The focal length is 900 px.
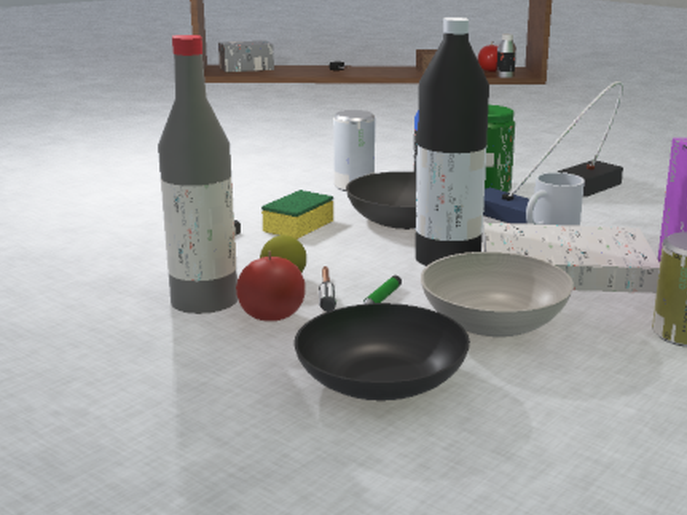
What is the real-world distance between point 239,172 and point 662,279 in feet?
2.72

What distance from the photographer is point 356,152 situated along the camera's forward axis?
1440 millimetres

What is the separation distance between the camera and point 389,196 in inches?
54.76

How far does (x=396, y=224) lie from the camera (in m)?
1.27

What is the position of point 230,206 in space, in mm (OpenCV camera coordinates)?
(-124, -57, 1028)

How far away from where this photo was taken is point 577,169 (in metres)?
1.48

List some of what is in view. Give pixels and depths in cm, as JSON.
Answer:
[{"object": "can", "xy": [353, 145], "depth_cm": 143.6}, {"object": "sponge", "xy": [297, 214], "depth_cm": 125.3}, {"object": "bottle", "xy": [196, 192], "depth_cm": 99.4}, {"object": "mug", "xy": [557, 200], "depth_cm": 123.6}]

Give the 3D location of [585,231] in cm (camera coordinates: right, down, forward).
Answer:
(32.5, -3.4, 119.0)

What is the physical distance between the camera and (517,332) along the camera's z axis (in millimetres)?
945

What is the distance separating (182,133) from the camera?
97.9 cm

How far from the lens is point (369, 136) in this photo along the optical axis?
1440 mm

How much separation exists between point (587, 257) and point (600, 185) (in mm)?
394

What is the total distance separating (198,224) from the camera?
1007 mm

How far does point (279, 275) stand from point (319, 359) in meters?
0.12
